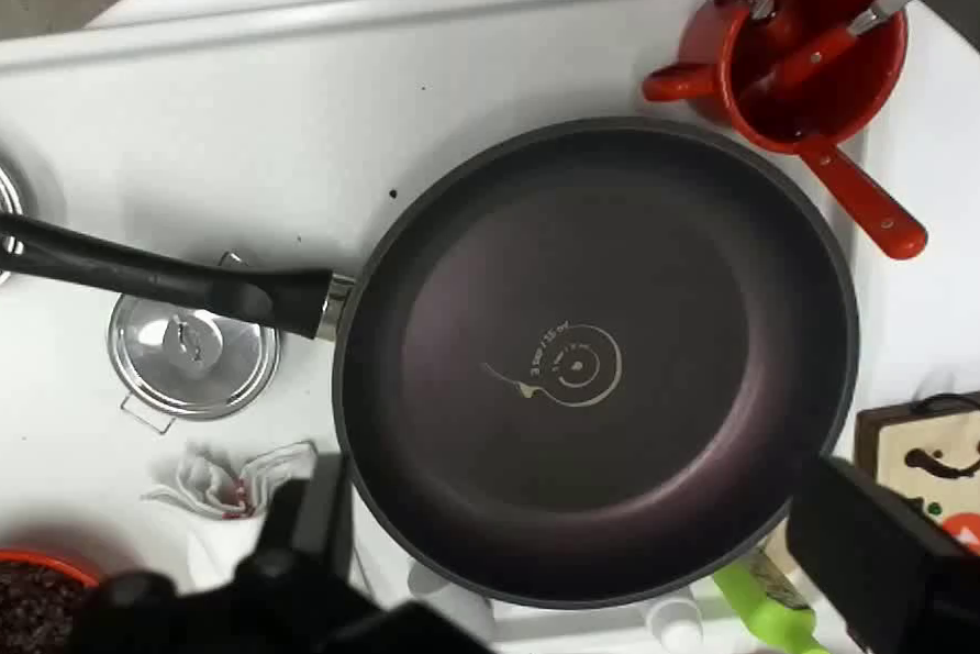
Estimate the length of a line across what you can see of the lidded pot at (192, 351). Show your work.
Physical span ≈ 9.8 cm
Opposite edges: (108, 344), (267, 384)
Span in pixels = √((267 - 108)² + (384 - 344)²) = 164 px
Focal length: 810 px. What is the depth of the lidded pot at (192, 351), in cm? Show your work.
Depth = focal length · physical span / span in pixels = 810 · 9.8 / 164 = 48.4 cm
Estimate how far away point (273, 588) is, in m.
0.109
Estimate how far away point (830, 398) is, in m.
0.493
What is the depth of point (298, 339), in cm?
52.3
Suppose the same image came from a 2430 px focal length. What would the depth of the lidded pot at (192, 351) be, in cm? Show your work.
Depth = focal length · physical span / span in pixels = 2430 · 9.8 / 164 = 145.2 cm
